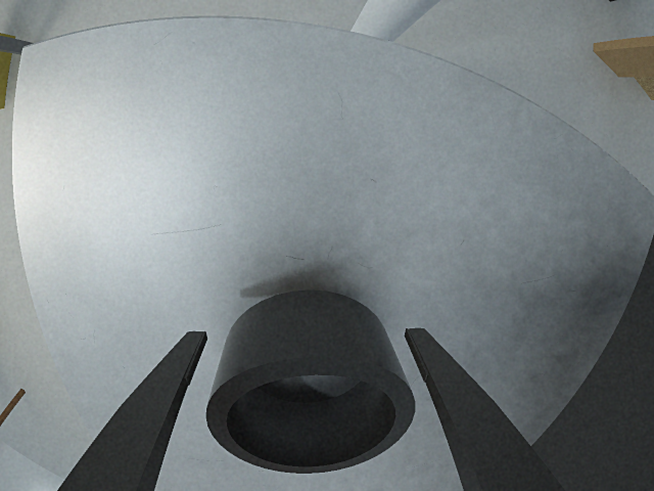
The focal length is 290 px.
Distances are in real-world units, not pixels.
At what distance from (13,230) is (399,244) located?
1.857 meters

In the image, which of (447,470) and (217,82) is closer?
(217,82)

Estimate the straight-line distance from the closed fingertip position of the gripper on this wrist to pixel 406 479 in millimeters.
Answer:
265

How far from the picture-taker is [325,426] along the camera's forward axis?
0.495 ft

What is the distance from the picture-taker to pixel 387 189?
127mm

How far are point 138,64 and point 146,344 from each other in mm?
151

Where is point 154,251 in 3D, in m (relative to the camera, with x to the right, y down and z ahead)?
(-0.083, 0.003, 0.125)

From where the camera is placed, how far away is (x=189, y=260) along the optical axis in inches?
5.05

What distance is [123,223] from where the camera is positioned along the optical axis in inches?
4.64

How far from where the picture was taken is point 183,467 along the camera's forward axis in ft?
0.649

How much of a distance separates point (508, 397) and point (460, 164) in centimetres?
21.3

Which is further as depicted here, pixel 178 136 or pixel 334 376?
pixel 334 376

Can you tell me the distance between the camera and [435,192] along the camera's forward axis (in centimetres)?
13.0

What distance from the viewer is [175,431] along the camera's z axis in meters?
0.175

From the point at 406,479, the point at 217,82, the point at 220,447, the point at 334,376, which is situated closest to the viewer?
the point at 217,82

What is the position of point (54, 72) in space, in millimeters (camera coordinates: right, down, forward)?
(-139, -91, 83)

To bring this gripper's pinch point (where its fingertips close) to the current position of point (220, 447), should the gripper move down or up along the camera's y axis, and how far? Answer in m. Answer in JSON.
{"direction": "down", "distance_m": 0.126}

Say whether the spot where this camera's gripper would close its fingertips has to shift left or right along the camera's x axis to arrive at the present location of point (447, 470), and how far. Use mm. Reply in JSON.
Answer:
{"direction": "right", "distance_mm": 149}

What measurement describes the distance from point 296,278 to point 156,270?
0.071 metres

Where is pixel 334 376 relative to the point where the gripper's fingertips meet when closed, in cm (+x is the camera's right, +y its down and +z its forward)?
(1.4, 4.2, 4.9)

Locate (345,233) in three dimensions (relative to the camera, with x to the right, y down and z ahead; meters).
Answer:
(0.009, -0.005, 0.132)

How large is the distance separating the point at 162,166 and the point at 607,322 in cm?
39.0

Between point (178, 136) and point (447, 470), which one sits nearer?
point (178, 136)

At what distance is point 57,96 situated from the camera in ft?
0.292

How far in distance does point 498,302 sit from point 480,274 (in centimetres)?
2.9

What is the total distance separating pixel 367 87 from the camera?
0.362 ft

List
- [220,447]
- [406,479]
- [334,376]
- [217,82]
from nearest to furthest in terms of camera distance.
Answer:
[217,82] < [334,376] < [220,447] < [406,479]
